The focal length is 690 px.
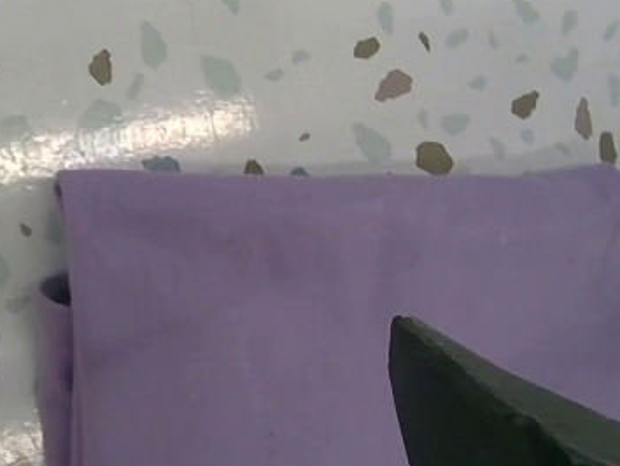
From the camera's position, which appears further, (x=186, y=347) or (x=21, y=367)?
(x=186, y=347)

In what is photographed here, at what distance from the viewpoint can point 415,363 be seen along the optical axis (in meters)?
0.132

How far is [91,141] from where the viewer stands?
0.776ft

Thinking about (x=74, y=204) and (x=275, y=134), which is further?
(x=275, y=134)

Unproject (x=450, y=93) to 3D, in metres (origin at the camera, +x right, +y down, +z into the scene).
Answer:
(0.063, -0.063, 0.317)

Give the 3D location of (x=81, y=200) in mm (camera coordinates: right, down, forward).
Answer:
(-76, -11, 221)

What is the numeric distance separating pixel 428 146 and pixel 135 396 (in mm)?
166

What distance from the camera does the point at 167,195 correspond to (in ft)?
0.763

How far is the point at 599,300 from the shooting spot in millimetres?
361

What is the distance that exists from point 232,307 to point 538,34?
8.14 inches

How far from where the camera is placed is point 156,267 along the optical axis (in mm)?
240

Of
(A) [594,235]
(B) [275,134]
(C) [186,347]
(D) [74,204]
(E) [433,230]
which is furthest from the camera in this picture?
(A) [594,235]

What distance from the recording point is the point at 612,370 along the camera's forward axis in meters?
0.369

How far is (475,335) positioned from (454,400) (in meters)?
0.214

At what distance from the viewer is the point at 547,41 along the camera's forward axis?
0.347 meters

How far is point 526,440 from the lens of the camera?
0.087 m

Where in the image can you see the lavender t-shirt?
(337, 370)

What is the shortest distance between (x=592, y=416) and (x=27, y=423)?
193mm
